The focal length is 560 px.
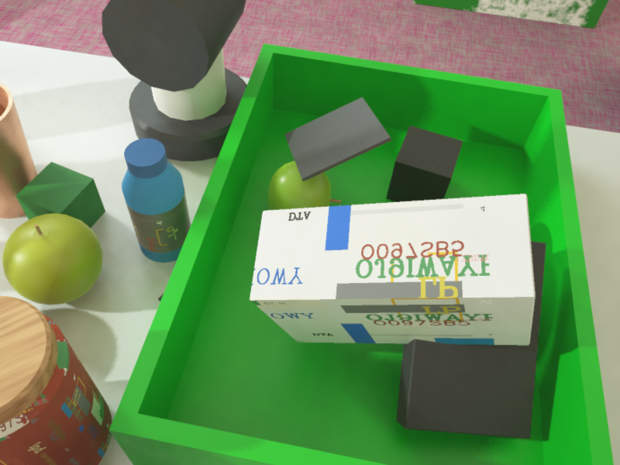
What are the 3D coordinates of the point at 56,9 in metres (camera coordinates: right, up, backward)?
(-0.790, 0.696, -1.762)

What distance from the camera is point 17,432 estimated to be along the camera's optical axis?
11.52 inches

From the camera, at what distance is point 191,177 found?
56.0 cm

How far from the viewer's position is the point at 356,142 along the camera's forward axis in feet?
1.565

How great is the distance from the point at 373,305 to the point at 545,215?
0.241m

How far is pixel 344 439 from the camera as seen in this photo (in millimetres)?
410

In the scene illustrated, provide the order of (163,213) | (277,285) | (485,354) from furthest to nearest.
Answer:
(163,213) > (485,354) > (277,285)

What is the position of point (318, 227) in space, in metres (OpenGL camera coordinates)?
(0.006, 0.003, -0.359)

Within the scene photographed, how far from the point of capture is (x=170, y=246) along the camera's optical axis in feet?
1.583

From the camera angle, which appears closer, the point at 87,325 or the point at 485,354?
the point at 485,354

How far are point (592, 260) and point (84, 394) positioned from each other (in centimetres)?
44.6

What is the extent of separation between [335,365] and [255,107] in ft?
0.812

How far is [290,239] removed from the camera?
36.1 centimetres

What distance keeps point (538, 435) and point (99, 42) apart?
5.401ft

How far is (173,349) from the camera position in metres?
0.395

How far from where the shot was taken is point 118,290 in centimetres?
47.9

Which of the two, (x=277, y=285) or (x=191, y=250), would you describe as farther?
(x=191, y=250)

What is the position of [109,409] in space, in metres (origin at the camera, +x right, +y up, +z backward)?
(-0.148, -0.131, -0.417)

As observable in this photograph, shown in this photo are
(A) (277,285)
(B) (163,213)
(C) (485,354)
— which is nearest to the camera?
(A) (277,285)

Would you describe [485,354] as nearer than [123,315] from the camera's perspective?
Yes

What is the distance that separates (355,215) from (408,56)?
148.1 centimetres

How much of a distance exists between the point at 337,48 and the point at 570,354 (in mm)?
1474

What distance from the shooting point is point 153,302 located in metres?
0.473
